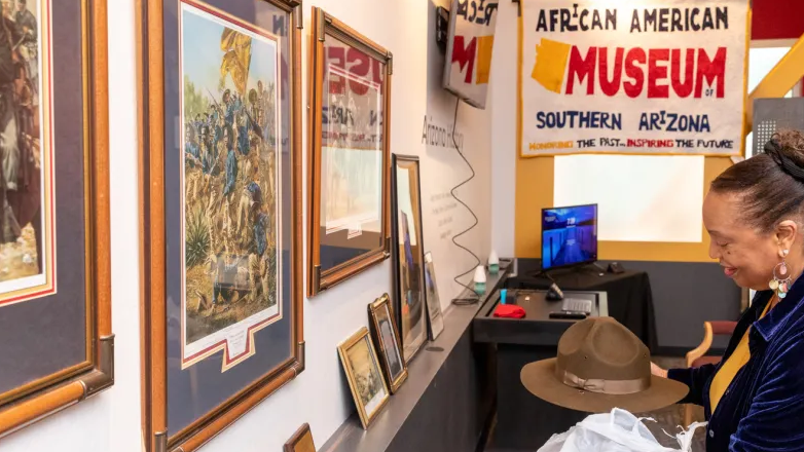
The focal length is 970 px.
Question: the depth at the brown felt hat?
1: 4.58 meters
2: 2.29 meters
Answer: 2

Question: Report the depth value at the small framed photo at (364, 375).
1: 1.20 meters
2: 2.21 meters
3: 7.46 meters
4: 4.06 meters
Answer: 2

Question: What is the longest measurement of the small framed photo at (364, 375)?
1: 0.07 meters
2: 0.13 meters
3: 0.22 meters
4: 0.38 meters
Answer: 3

Question: I need the actual distance from the small framed photo at (364, 375) to the brown felt hat at (600, 372), not the on-screen one.
1: 1.13 meters
2: 0.56 meters
3: 0.79 meters
4: 1.60 meters
Answer: 2

Question: wondering how long the brown felt hat is
1: 0.39 meters
2: 0.26 meters
Answer: 1

